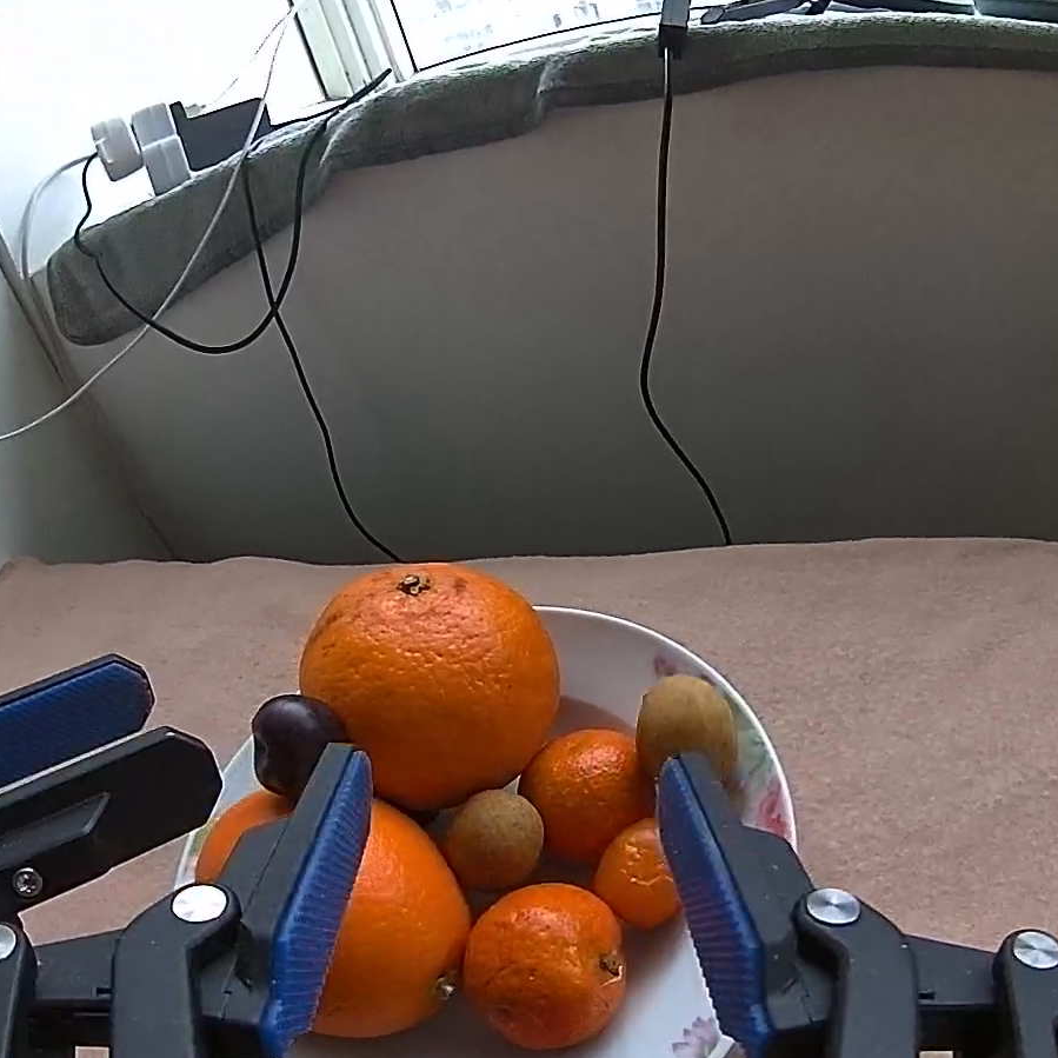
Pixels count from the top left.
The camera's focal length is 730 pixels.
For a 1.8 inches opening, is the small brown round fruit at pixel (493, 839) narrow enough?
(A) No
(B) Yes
B
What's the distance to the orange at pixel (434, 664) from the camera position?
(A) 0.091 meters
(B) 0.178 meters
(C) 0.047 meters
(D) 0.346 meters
B
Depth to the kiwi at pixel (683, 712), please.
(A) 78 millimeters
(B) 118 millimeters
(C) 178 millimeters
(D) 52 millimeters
C
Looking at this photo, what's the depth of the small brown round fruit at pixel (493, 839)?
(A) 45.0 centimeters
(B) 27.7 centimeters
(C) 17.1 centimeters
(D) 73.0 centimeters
C
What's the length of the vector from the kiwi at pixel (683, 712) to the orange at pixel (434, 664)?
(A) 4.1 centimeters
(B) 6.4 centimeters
B
